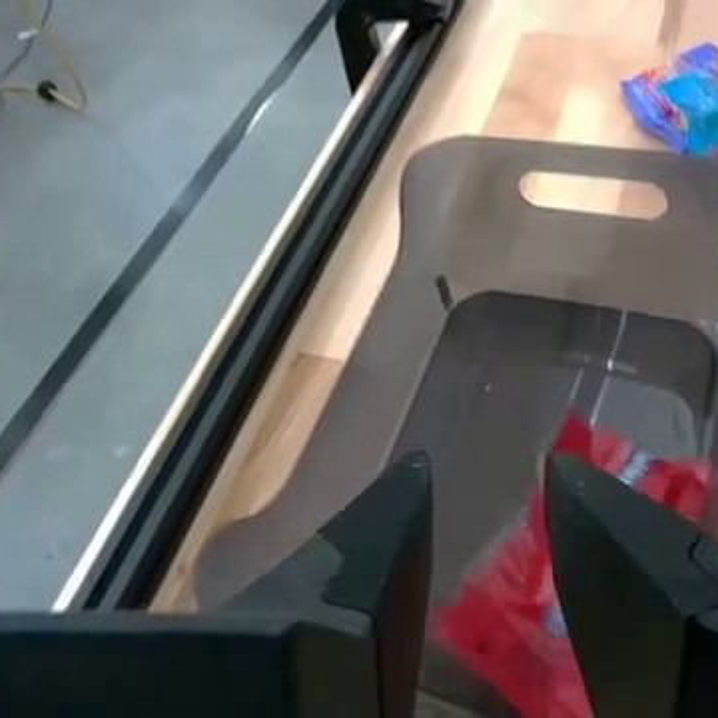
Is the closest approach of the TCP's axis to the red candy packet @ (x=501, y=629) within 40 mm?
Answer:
no
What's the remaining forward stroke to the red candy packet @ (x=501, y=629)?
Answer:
Looks like 71 mm.
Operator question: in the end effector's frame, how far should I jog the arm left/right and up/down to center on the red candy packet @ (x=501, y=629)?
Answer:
Move the gripper 13 mm right and 97 mm down.
